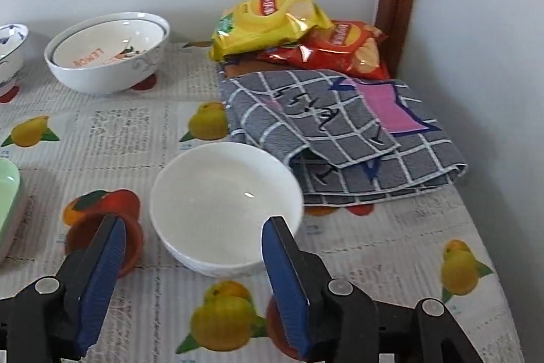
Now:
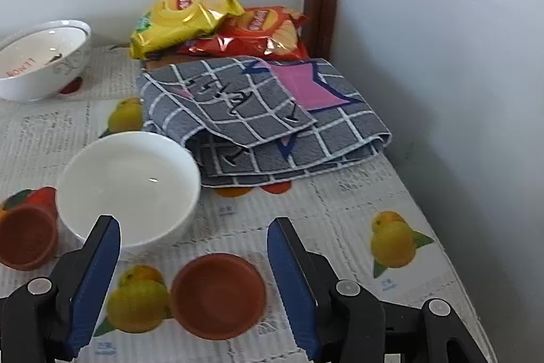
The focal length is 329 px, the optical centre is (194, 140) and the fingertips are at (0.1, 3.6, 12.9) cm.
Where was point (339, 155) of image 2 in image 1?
[420, 182]
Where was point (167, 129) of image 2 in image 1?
[265, 143]
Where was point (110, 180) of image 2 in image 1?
[204, 191]
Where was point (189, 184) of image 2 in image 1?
[288, 203]
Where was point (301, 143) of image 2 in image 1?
[385, 166]
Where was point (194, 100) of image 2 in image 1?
[284, 113]
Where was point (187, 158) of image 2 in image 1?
[288, 175]
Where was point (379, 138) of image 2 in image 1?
[456, 168]
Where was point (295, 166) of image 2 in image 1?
[379, 190]
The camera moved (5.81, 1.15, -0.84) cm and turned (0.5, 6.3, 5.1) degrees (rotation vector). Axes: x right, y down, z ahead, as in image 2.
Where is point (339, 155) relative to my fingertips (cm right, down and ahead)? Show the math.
In image 1: (420, 182)
Lens distortion: too large to triangulate
Estimated depth ≈ 31.5 cm
Right of the camera ≈ 15.0 cm
Down from the camera ≈ 1.5 cm
From the fingertips = (right, down, depth) − fingertips = (15.0, 1.5, 31.5) − (0.1, 3.6, 12.9) = (14.9, -2.1, 18.6) cm
Between the fingers? no
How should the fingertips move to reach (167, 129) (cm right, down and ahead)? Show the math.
In image 1: (265, 143)
Lens distortion: small
Corrected for the turn = (265, 143) rotated by (-0.5, -6.3, -5.1) degrees = (228, 141)
Parallax in x = 228 − 167 = 61 px
Pixels from centre = 228 − 194 = 34 px
Depth = (focal length × move right − pixels from centre × move ahead) ÷ parallax = (329 × 5.81 − 34 × (-0.84)) ÷ 61 = (1911.49 − (-28.56)) ÷ 61 = 1940.05 ÷ 61 = 31.8 cm
Right of the camera = (x − centre x) × depth ÷ focal length = (167 − 194) × 31.8 ÷ 329 = -2.6 cm
Down from the camera = (y − centre y) × depth ÷ focal length = (129 − 140) × 31.8 ÷ 329 = -1.1 cm
From the fingertips = (right, down, depth) − fingertips = (-2.6, -1.1, 31.8) − (0.1, 3.6, 12.9) = (-2.7, -4.7, 18.9) cm
Between the fingers? no
